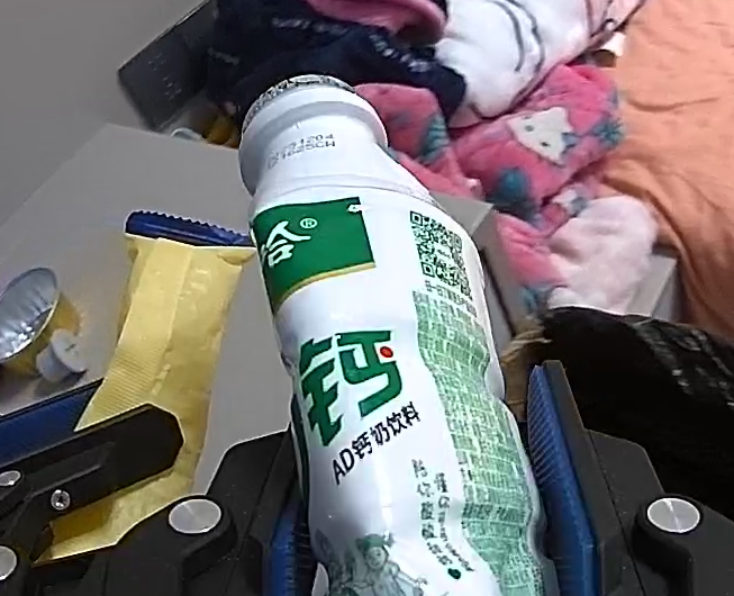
Q1. Compute the depth of the spot at <665, 237> in camera coordinates. Reply in plain English.
A1. The spot at <665, 237> has a depth from the camera of 69.9 centimeters.

Q2. Which sits further from the lens, the spot at <142, 75> or the spot at <692, 1>? Reply in plain English.
A2. Of the spot at <692, 1> and the spot at <142, 75>, the more distant from the viewpoint is the spot at <692, 1>.

Q3. Distance of the spot at <142, 75> relative to the spot at <545, 322>? Reply in plain English.
A3. Measured point to point, the spot at <545, 322> and the spot at <142, 75> are 52.5 centimeters apart.

Q4. Say whether the spot at <24, 124> sits closer to the lens than the spot at <428, 314> does. (yes/no)
A4. no

